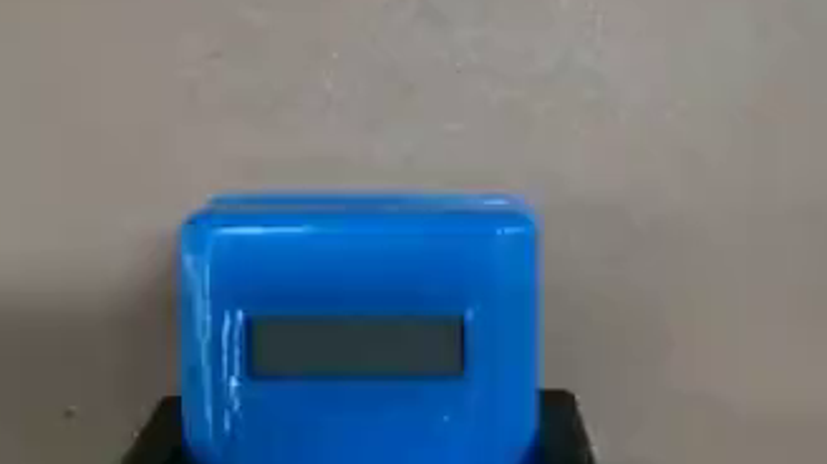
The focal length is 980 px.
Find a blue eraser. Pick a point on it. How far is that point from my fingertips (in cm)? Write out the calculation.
Where the fingertips would meet: pixel (373, 429), depth: about 15.6 cm
Blue eraser: pixel (354, 364), depth: about 13.2 cm
Ahead = object depth - fingertip depth = 13.2 - 15.6 = -2.4 cm
Right of the fingertips: about -0.1 cm
Down from the fingertips: about -1.7 cm
Distance = sqrt(ahead^2 + right^2 + down^2) = sqrt((-2.4)^2 + (-0.1)^2 + (-1.7)^2) = 2.9 cm
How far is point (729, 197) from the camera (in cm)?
17.9
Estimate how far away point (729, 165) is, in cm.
18.0
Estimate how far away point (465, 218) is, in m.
0.135
